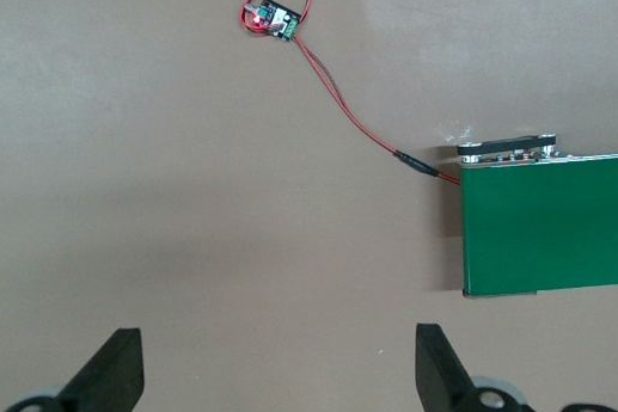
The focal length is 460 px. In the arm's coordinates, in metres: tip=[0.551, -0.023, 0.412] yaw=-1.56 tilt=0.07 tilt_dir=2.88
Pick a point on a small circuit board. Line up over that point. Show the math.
Small circuit board: pixel (276, 16)
Where the gripper would land: (308, 160)
Gap right in the image ≈ -0.035 m
Gap up in the image ≈ 0.174 m
Image right, in the arm's axes = (cos(yaw), sin(yaw)) = (cos(-1.56), sin(-1.56)) = (0.011, -1.000)
Image up, in the arm's axes = (-sin(yaw), cos(yaw)) = (1.000, 0.011)
Move = gap right × image right + gap up × image up = -0.035 × (0.011, -1.000) + 0.174 × (1.000, 0.011) = (0.174, 0.037) m
Goal = tip + move = (0.551, -0.023) + (0.174, 0.037) = (0.725, 0.014) m
Length of the move = √(0.174² + 0.037²) = 0.178 m
Lined up already (within 0.02 m)? 0.178 ≥ 0.02, so no
